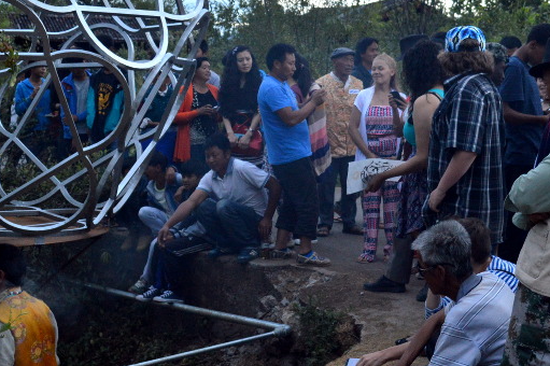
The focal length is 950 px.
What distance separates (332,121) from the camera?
8930mm

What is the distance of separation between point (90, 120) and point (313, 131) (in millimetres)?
1991

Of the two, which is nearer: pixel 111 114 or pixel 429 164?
pixel 429 164

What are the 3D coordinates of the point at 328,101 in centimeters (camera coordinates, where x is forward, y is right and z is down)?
(888, 51, -76)

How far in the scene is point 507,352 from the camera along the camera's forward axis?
3.09 meters

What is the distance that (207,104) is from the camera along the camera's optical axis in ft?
29.1

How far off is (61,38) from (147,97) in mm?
1101

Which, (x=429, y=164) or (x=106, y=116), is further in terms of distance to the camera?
(x=106, y=116)

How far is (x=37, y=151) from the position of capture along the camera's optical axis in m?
9.21

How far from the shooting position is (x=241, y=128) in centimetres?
867

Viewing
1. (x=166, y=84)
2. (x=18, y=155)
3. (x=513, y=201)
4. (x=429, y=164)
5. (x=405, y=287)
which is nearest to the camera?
(x=513, y=201)

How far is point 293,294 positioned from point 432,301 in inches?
112

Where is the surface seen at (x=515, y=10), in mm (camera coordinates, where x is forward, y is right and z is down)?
(18347, 4716, -3396)

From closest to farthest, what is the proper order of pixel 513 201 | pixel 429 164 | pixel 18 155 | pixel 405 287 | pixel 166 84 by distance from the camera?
pixel 513 201 → pixel 429 164 → pixel 405 287 → pixel 166 84 → pixel 18 155

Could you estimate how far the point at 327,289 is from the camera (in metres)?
6.91

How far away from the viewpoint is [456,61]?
4984mm

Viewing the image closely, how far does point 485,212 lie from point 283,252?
10.1 ft

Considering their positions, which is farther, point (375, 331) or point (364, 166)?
point (364, 166)

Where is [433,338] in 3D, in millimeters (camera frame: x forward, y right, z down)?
(4113, 687, 673)

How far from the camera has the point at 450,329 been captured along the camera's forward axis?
3.52m

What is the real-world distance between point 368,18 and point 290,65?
628 cm

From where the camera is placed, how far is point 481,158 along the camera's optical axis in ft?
16.2

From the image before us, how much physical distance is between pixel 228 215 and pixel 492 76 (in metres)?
3.05
